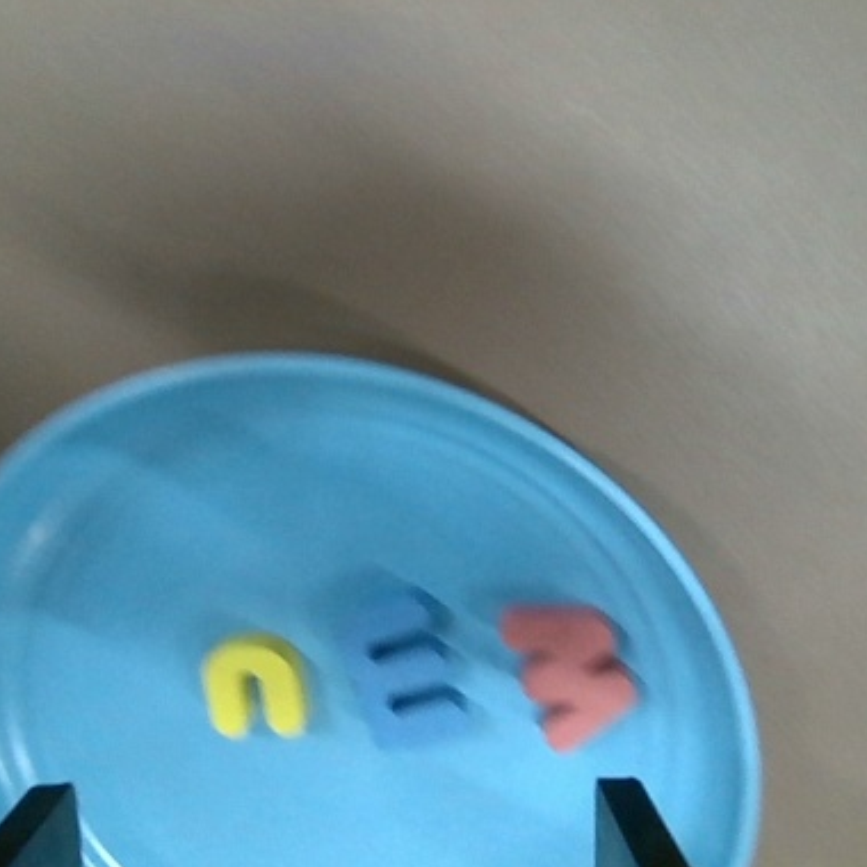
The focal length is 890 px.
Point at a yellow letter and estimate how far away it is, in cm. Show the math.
Position in the image: (261, 678)
Endpoints: (204, 685), (306, 685)
Span in pixels = 306 − 204 = 102 px
Real span ≈ 2.5 cm
Depth = focal length × real span ÷ span in pixels = 890 × 2.5 ÷ 102 = 21.8 cm
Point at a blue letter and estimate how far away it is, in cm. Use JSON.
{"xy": [414, 681], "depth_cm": 20.4}
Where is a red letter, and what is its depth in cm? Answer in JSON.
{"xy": [573, 669], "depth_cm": 19.5}
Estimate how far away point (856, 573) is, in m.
0.192
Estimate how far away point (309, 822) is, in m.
0.221
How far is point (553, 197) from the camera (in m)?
0.181
